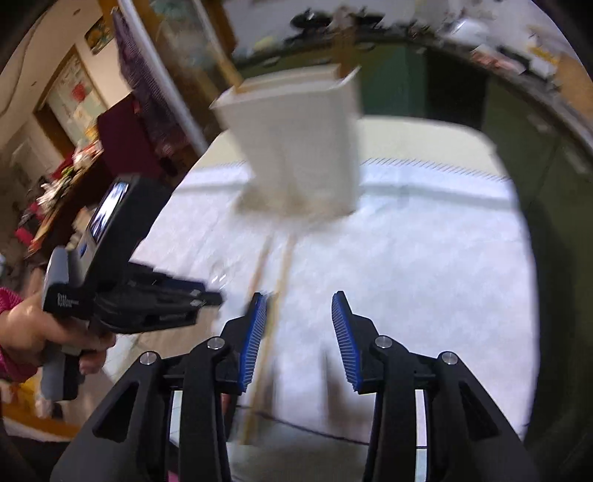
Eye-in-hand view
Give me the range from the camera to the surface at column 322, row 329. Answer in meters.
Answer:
0.21 m.
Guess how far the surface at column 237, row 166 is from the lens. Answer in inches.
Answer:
16 in.
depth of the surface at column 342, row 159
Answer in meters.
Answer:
0.21 m.
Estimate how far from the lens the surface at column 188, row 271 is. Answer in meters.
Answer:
0.29 m.
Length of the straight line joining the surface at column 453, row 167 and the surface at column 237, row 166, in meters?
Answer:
0.38 m.
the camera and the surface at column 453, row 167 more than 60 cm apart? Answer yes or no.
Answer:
No.
